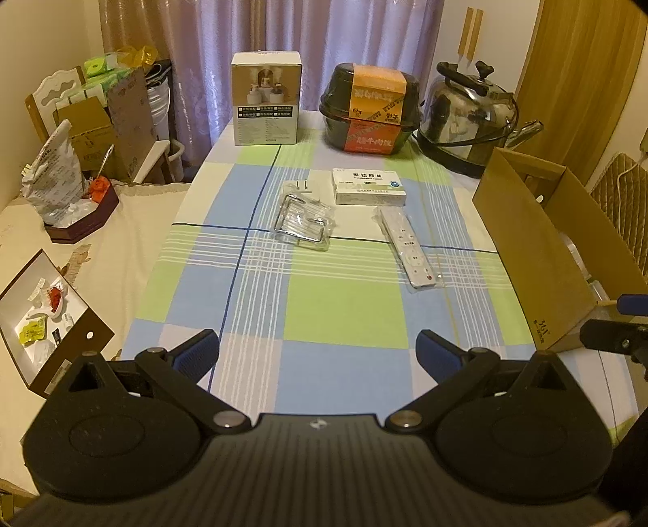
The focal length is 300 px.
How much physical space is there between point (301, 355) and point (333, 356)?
0.036 m

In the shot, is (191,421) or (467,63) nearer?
(191,421)

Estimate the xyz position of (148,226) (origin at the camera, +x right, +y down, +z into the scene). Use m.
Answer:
(-0.505, -0.096, 0.795)

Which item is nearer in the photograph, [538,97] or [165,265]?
[165,265]

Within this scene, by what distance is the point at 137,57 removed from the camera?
1.006m

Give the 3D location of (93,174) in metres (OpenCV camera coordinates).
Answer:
(-0.847, -0.318, 0.875)

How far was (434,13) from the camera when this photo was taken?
1032 mm

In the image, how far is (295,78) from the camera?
49.4 cm

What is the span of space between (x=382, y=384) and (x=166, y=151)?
1.422 m

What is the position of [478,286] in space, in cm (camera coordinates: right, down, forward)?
(23.8, 4.1, 40.6)

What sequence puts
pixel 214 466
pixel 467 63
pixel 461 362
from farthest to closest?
pixel 467 63 > pixel 461 362 > pixel 214 466

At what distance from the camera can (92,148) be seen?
0.833 m

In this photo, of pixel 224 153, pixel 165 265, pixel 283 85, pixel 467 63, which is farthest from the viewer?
pixel 467 63

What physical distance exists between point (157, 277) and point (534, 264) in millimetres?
528

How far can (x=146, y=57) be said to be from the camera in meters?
1.046

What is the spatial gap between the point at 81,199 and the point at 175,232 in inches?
27.23

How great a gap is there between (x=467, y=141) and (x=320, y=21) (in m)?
1.145

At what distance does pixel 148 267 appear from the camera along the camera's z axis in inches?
27.56

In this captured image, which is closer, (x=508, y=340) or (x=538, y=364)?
(x=538, y=364)

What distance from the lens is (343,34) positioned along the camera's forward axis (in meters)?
1.208

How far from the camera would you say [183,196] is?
894 mm

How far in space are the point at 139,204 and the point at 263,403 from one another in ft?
2.776

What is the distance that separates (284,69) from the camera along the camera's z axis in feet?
1.563
